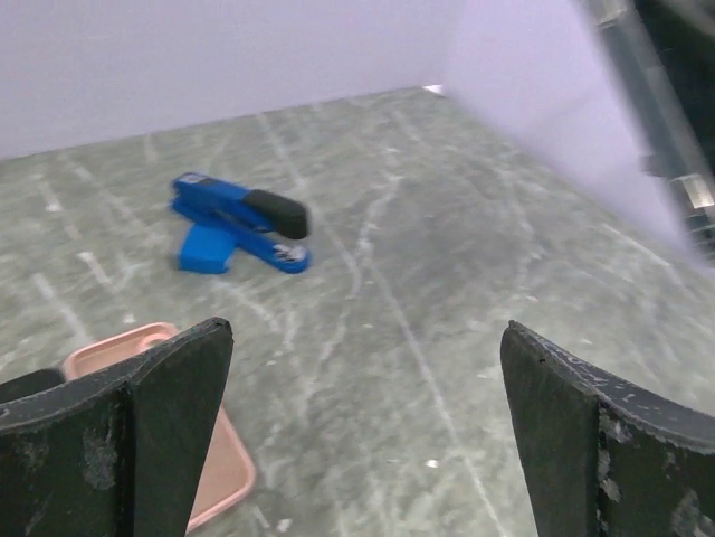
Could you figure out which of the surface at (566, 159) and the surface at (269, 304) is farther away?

The surface at (566, 159).

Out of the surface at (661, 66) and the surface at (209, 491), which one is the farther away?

The surface at (209, 491).

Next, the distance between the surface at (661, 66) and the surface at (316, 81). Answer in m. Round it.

About 0.59 m.

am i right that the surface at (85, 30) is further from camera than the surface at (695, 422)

Yes.

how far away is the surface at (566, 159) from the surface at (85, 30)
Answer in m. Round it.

About 0.65 m.

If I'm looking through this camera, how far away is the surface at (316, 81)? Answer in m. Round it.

About 0.69 m.

